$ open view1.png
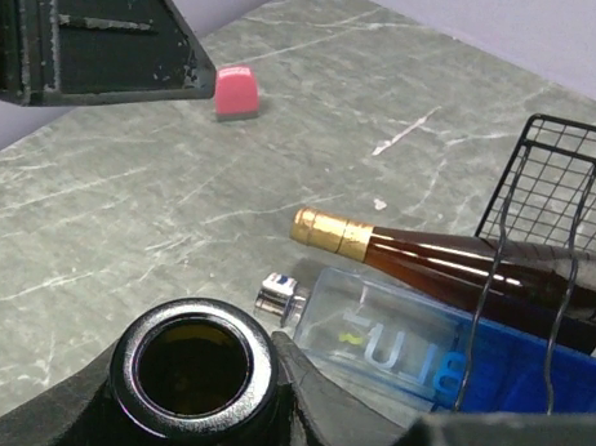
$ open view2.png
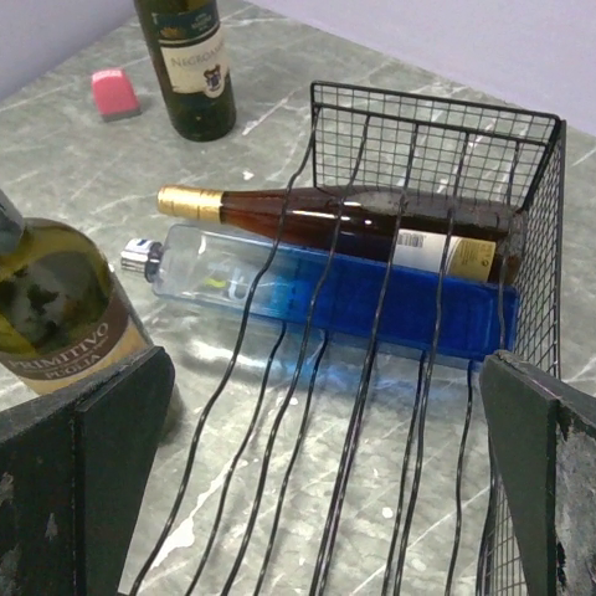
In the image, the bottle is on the left.
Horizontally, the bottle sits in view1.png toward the right.
